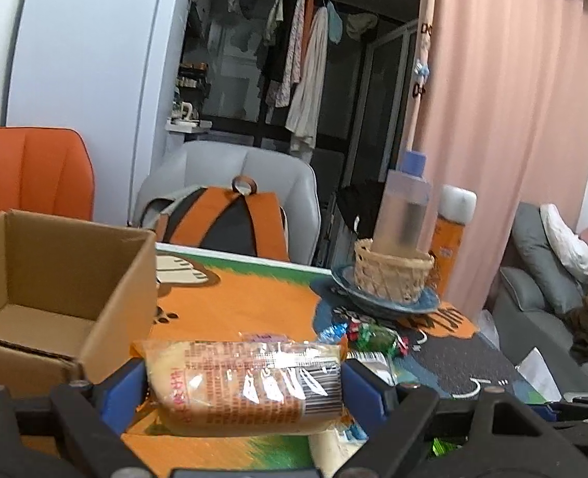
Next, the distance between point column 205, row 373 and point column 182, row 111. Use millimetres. Approximately 2399 mm.
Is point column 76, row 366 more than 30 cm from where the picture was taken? No.
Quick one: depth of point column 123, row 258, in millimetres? Approximately 323 mm.
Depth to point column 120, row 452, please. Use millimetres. Approximately 59 mm.
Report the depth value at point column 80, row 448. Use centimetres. Approximately 5.8 cm.
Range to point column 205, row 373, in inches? Approximately 5.0 in.
